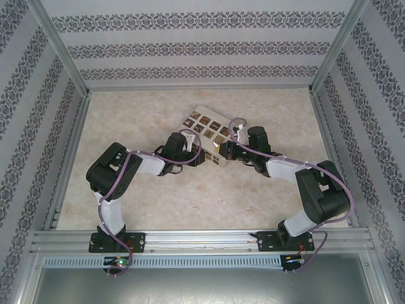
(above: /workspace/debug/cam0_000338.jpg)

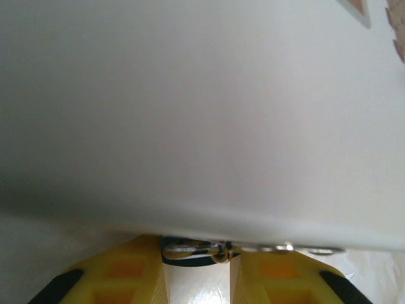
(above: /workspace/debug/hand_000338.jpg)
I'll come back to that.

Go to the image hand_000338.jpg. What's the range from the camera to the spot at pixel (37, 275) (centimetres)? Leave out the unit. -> 7.9
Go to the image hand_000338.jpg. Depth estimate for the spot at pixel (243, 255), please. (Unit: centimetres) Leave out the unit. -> 7.2
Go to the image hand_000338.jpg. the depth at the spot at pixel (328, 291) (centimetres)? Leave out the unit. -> 5.6
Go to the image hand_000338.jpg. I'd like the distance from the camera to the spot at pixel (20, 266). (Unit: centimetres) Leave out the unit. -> 7.8
